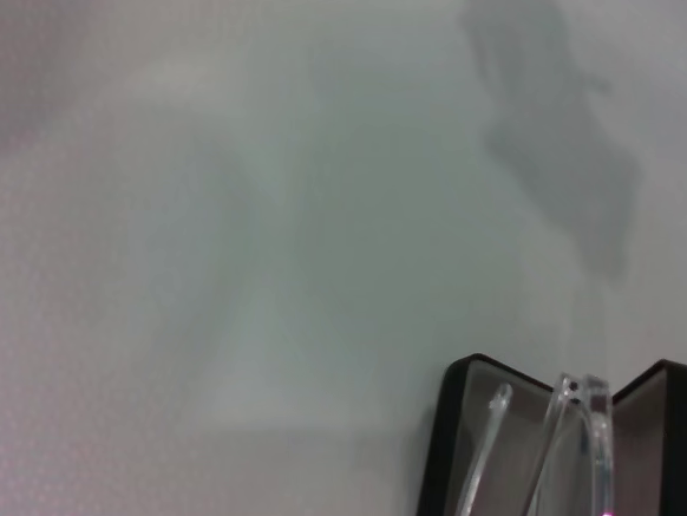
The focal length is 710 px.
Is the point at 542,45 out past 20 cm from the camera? yes
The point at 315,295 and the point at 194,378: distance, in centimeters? Looks like 5.3 cm.
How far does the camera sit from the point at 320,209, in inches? The depth is 10.6 in.
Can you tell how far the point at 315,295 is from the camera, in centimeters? 25.5 cm.
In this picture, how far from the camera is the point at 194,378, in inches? 8.9 in, roughly.
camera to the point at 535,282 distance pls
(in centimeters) Close to 30.6 cm.
